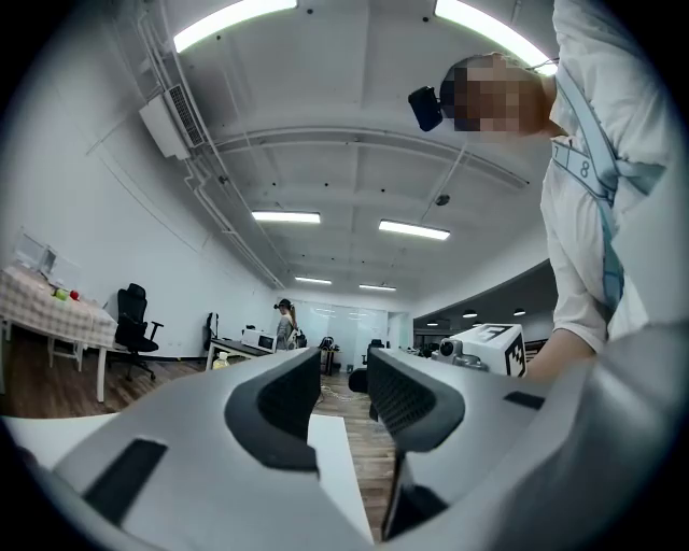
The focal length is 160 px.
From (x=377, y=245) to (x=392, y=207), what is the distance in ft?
4.894

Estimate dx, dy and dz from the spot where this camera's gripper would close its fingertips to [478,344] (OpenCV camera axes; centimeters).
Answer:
(13.7, 2.5, 2.7)

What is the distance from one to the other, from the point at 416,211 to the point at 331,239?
2.346 m

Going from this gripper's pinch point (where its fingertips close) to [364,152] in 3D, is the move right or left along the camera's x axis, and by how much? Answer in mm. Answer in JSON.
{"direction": "right", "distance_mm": 309}

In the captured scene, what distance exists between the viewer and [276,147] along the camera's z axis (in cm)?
215.1

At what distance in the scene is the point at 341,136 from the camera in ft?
6.152

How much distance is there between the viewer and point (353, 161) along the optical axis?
229.4cm

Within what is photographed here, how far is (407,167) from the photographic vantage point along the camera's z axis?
7.518 ft

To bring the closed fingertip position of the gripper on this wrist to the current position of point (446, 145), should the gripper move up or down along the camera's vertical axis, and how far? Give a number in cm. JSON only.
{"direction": "up", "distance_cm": 175.5}

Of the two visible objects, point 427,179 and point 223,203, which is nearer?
point 427,179

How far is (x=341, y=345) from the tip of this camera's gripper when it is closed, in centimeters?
579.8

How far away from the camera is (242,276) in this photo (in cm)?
421.2

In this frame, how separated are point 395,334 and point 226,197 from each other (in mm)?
6506

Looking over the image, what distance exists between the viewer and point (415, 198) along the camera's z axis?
284.6cm

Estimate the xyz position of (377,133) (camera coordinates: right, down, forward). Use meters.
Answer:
(0.417, -1.732, 1.647)

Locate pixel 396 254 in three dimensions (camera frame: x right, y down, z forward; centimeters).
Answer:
(161.3, -54.5, 481.5)

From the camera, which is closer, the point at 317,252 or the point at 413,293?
the point at 317,252

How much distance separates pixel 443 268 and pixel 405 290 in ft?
6.330

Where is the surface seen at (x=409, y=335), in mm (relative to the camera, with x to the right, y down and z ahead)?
(2464, 2369, 5630)

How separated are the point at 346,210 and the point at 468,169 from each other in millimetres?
2413

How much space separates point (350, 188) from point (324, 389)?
4.177 metres

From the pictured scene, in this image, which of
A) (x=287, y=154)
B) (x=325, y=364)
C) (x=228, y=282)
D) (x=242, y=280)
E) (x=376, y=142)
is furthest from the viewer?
(x=325, y=364)

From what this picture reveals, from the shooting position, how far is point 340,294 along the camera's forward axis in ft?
19.555

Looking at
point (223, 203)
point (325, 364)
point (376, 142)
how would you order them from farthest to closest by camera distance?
point (325, 364) > point (223, 203) > point (376, 142)

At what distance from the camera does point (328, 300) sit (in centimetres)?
585.8

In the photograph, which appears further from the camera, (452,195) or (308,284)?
(308,284)

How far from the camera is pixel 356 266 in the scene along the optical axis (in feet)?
19.273
